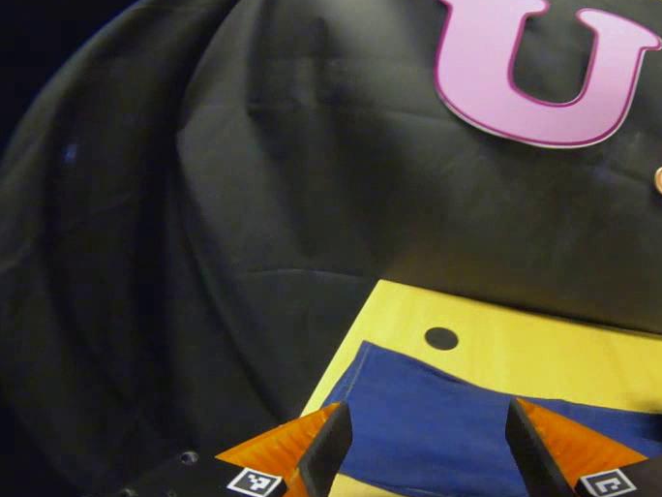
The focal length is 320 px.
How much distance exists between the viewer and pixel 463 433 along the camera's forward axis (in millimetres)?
232

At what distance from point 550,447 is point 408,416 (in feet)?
0.743

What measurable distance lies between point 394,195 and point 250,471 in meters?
0.390

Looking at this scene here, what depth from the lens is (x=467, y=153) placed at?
0.339 meters

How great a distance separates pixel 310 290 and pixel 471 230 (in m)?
0.282

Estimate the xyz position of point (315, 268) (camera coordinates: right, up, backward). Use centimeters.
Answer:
(-2.6, -3.6, -50.3)

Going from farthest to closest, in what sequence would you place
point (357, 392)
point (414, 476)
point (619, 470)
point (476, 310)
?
point (476, 310), point (357, 392), point (414, 476), point (619, 470)

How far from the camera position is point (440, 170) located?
14.29 inches

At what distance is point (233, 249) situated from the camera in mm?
510

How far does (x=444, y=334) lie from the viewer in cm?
37.0

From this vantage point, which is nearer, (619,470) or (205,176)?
(619,470)

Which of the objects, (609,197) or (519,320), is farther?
(519,320)

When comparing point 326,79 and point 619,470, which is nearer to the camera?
point 619,470

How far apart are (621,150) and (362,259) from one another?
1.330 ft

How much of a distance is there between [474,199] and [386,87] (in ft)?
0.674

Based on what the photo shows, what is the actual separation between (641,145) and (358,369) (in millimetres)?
465

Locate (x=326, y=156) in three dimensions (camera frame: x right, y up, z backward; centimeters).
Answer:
(-1.3, 14.9, -43.2)

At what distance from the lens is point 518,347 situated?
0.336 metres

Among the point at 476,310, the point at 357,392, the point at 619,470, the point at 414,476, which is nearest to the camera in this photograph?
the point at 619,470

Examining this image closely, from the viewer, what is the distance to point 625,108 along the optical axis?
0.204 metres

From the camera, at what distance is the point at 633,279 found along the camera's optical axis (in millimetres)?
270

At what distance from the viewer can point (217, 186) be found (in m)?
0.480

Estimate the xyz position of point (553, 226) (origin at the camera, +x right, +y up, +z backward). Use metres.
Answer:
(0.274, 0.040, -0.316)
